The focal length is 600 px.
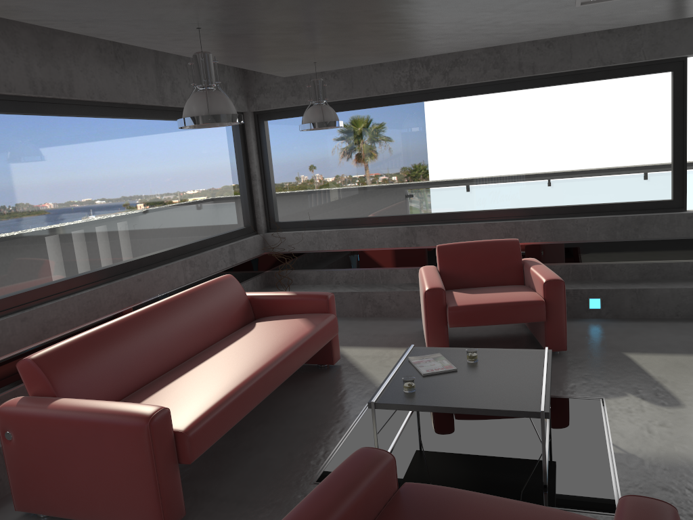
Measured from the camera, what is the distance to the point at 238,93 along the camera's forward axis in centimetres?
704

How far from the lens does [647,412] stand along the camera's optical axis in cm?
393

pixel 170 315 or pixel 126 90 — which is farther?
pixel 126 90

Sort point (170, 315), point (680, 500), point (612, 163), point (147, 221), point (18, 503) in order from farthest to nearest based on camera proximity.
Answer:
point (612, 163) > point (147, 221) > point (170, 315) > point (18, 503) > point (680, 500)

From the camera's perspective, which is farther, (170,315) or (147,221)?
(147,221)

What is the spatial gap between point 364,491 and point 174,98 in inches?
187

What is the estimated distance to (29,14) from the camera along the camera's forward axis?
2.91 m

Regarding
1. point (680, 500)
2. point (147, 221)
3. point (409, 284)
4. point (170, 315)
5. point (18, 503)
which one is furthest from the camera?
point (409, 284)

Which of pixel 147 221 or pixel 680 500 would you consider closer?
pixel 680 500

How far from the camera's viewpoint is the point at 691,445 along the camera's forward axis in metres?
3.47

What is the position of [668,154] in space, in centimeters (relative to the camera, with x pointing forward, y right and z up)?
(603, 324, 107)

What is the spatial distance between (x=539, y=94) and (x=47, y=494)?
5645 millimetres

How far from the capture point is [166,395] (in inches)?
143

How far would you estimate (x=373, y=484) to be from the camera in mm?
2208

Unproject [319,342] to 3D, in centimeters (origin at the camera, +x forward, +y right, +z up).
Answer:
(473, -22, -65)

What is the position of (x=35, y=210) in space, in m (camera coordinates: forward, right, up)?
(4.47, -2.31, 0.37)

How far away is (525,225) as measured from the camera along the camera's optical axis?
6443mm

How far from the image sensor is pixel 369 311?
268 inches

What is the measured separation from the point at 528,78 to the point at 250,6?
13.0 feet

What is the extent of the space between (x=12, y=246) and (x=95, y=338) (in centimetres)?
111

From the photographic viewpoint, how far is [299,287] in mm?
7349

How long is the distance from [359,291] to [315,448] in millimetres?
3109

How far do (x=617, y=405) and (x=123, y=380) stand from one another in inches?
129
